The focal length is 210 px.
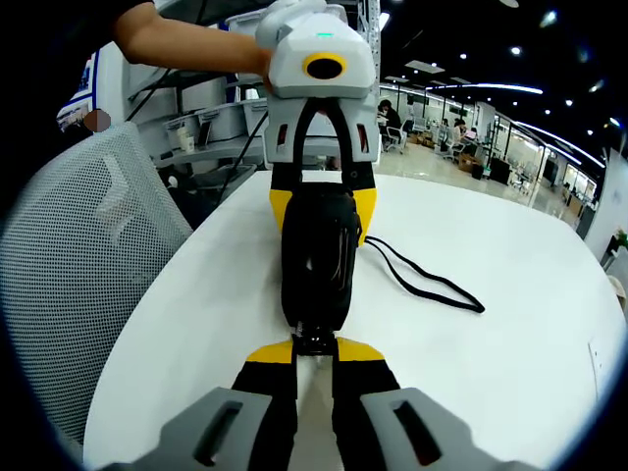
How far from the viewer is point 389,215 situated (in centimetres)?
27.7

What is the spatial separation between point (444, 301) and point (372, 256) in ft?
0.285

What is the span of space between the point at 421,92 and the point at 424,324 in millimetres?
6822

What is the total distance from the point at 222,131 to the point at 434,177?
321.6 cm

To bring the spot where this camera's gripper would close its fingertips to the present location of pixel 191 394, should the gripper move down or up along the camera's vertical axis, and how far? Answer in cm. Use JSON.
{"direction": "down", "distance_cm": 4.0}

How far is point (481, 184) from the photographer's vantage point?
2.996 meters

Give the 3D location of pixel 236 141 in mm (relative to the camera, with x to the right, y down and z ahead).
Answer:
(-449, -565, 995)

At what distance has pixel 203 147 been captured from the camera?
979 millimetres

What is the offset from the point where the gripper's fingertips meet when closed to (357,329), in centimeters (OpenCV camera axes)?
(2.6, 0.2, 1.8)

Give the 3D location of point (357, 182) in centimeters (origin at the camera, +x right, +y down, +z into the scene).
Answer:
(3.2, -4.9, 16.0)

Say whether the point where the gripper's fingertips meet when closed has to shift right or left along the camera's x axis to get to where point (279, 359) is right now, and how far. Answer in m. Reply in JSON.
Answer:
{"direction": "left", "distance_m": 0.021}

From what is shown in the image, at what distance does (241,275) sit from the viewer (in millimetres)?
185

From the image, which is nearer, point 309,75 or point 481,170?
point 309,75

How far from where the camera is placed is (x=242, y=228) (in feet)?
0.815

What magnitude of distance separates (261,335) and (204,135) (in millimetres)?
1337

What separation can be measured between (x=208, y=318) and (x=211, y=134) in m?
1.312

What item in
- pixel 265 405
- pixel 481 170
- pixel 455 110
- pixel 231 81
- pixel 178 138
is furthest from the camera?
pixel 455 110

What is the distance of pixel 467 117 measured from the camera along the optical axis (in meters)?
4.051

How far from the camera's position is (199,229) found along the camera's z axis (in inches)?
9.73

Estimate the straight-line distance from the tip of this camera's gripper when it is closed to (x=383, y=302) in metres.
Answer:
0.064

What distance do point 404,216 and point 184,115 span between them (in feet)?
4.906

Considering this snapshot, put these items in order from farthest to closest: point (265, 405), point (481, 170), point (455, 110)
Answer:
point (455, 110), point (481, 170), point (265, 405)

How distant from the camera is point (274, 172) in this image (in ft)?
0.518

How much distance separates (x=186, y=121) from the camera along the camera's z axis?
3.133 feet

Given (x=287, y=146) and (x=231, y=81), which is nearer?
(x=287, y=146)

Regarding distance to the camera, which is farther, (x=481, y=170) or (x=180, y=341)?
(x=481, y=170)

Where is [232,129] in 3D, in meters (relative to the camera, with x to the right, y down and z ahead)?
(-0.521, -0.695, 1.049)
